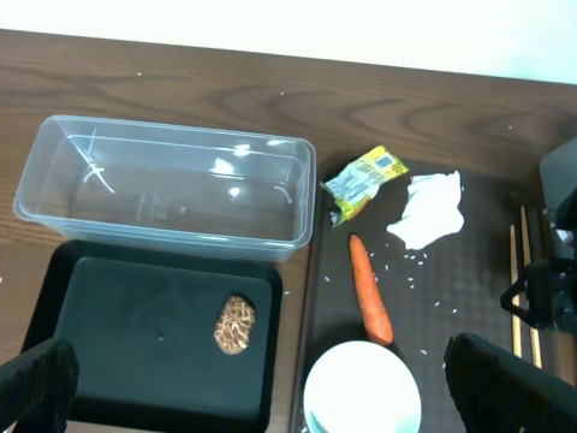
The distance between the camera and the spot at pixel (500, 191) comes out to 22 in.
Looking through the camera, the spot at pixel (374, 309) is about 18 in away.
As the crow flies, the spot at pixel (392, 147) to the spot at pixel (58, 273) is 19 in.
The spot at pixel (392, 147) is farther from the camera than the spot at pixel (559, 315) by 9 in.
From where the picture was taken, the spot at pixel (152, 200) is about 20 in away.
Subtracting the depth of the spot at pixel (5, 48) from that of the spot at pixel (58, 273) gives -6 in.
